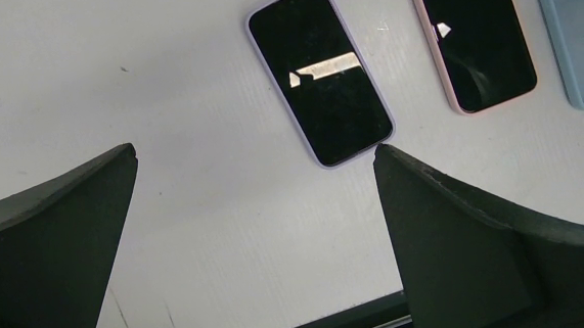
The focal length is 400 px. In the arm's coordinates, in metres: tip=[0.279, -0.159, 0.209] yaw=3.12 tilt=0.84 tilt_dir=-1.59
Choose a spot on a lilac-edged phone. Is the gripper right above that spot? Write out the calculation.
Lilac-edged phone: at (310, 54)
Where the gripper would land: (257, 114)
Gap right in the image ≈ 0.044 m
Gap up in the image ≈ 0.051 m
Image right, in the arm's axes = (cos(yaw), sin(yaw)) = (cos(3.12), sin(3.12)) = (-1.000, 0.022)
Image up, in the arm's axes = (-sin(yaw), cos(yaw)) = (-0.022, -1.000)
Move = gap right · image right + gap up · image up = 0.044 · (-1.000, 0.022) + 0.051 · (-0.022, -1.000) = (-0.045, -0.050) m
New position = tip + move = (0.279, -0.159) + (-0.045, -0.050) = (0.234, -0.209) m
Length of the move = √((-0.045)² + (-0.050)²) = 0.067 m
Lined up (within 0.02 m)? 0.067 ≥ 0.02, so no
